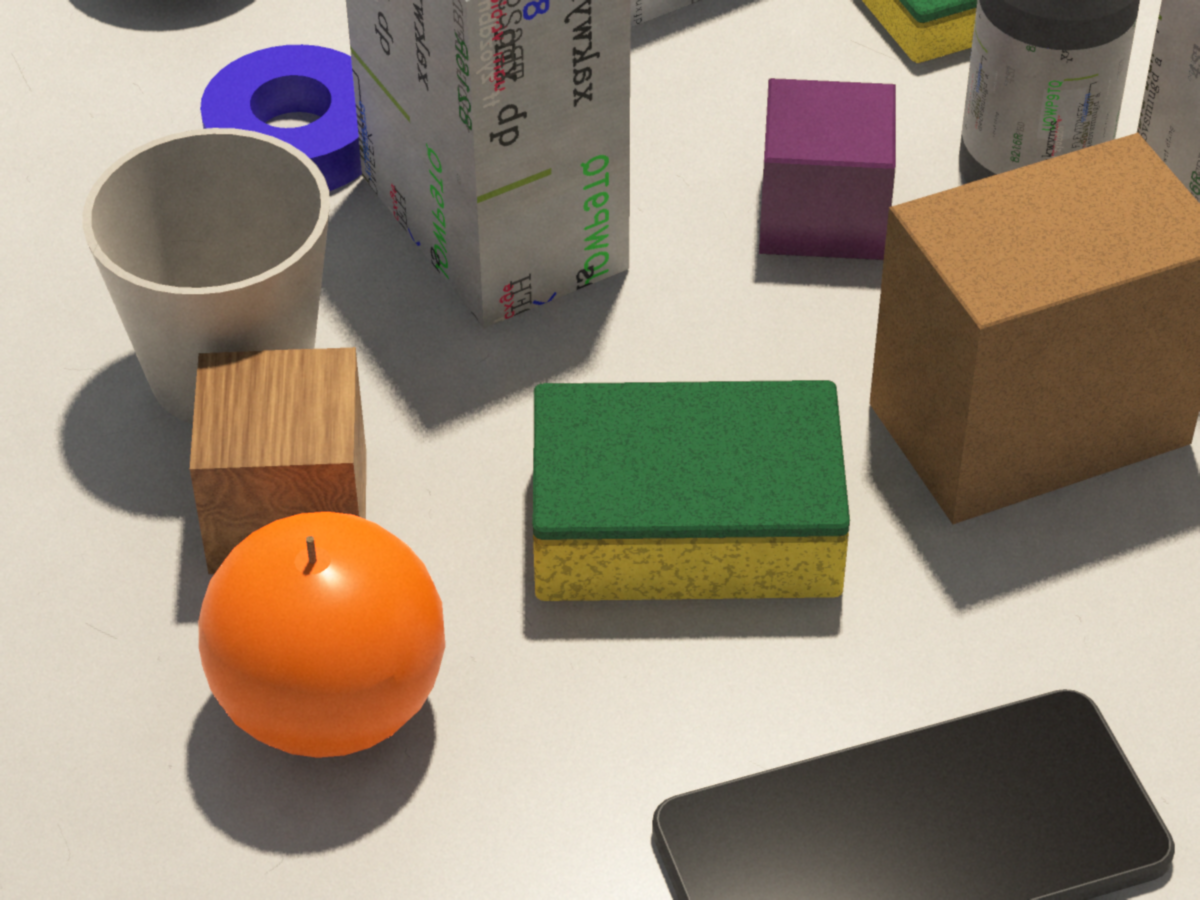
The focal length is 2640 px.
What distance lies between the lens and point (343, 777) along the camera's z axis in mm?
836

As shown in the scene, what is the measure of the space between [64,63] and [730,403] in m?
0.352

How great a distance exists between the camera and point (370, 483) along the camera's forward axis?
921 mm

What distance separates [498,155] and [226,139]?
0.320 feet

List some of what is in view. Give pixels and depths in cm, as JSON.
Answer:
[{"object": "cube", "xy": [828, 168], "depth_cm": 96.3}, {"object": "block", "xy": [275, 441], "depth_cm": 86.2}]

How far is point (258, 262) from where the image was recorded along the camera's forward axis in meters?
0.959

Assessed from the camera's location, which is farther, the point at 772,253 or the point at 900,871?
the point at 772,253

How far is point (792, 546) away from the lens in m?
0.863

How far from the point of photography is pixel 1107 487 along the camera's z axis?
3.011 ft

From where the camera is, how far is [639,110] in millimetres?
1056

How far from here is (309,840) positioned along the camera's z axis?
0.820m

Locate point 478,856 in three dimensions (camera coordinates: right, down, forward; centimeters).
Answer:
(-3.8, 12.6, 81.5)

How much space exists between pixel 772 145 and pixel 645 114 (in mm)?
100

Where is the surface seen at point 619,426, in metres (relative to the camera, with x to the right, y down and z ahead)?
(0.007, -0.008, 0.886)

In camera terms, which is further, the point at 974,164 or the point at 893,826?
the point at 974,164

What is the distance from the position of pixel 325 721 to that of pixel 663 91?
1.198 ft

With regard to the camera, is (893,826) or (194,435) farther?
(194,435)

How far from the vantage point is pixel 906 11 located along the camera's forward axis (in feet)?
3.498
